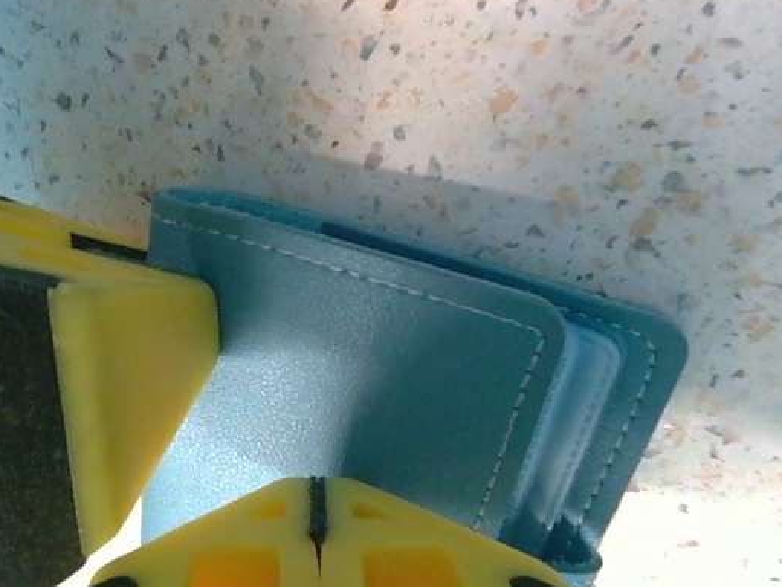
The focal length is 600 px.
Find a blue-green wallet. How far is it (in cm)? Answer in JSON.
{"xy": [491, 393], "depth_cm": 8.1}
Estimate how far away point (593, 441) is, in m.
0.08
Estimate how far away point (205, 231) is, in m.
0.09
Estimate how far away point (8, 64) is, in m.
0.12
